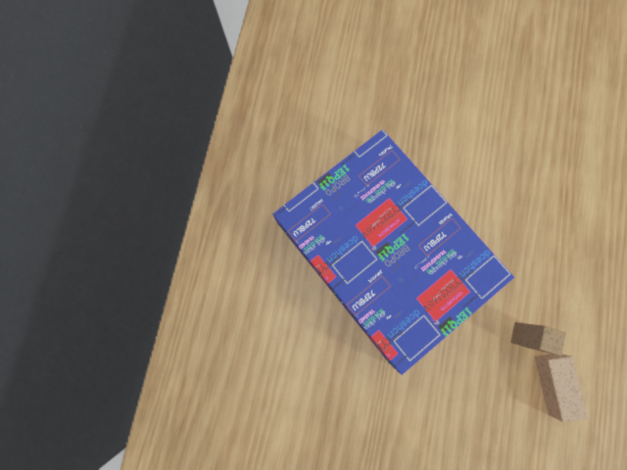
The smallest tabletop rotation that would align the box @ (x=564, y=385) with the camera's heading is 7 deg.
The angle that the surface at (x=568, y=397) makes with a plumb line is 90 deg.
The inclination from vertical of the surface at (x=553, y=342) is 90 deg.
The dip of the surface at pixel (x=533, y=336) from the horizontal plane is 90 deg.
